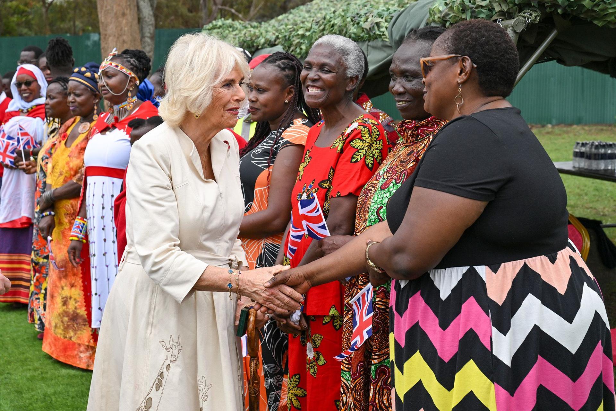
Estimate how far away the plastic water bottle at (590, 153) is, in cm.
668.0
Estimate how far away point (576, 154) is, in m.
7.016
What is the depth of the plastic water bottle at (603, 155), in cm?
651.6
